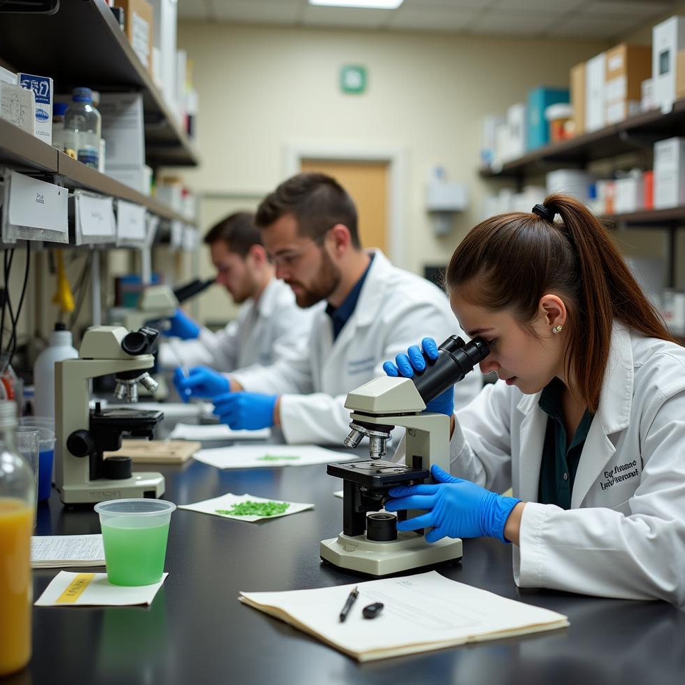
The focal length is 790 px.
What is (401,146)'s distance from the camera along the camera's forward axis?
5.67 m

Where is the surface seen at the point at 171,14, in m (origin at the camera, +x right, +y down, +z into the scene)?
(-0.66, -1.27, 3.06)

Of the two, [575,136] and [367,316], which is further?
[575,136]

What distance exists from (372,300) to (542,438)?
1.17 metres

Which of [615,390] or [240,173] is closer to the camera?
[615,390]

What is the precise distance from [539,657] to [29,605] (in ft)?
1.86

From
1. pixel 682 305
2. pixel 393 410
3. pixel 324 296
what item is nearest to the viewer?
pixel 393 410

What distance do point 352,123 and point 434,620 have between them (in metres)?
5.02

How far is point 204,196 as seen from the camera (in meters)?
5.53

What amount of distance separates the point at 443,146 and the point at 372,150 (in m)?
0.53

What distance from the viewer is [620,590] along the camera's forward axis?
109 centimetres

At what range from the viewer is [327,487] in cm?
174

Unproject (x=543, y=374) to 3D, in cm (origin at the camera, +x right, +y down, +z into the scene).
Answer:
(35, 5, 137)

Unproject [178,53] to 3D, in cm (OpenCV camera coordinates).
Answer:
(-72, -126, 344)

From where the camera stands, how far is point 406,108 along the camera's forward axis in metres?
5.65

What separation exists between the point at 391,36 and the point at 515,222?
465cm

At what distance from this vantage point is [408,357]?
4.60ft

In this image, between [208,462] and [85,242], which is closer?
[85,242]

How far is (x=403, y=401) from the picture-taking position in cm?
118

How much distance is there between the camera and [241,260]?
388 cm

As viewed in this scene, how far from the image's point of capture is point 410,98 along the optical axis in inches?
222

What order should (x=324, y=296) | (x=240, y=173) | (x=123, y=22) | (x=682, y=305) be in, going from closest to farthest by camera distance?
(x=123, y=22) < (x=324, y=296) < (x=682, y=305) < (x=240, y=173)

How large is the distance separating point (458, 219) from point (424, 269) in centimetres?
47
